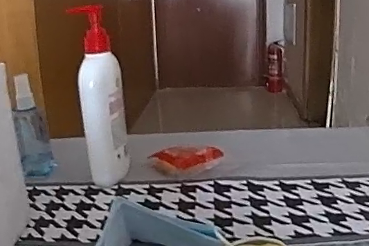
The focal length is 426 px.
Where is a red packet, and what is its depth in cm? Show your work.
Location: (188, 159)
Opposite edges: (151, 160), (219, 160)
Span in the image = 219 − 151 = 68 px
Real span ≈ 8.2 cm
Distance from the camera = focal length × real span ÷ span in the image = 426 × 8.2 ÷ 68 = 51.4 cm
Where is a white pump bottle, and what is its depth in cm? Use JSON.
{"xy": [101, 111], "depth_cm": 43.3}
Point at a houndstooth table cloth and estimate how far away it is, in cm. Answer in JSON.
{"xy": [299, 201], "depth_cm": 42.6}
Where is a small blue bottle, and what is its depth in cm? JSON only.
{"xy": [32, 138], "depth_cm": 47.8}
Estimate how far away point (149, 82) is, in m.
3.592
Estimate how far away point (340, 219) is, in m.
0.390
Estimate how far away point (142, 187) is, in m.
0.465
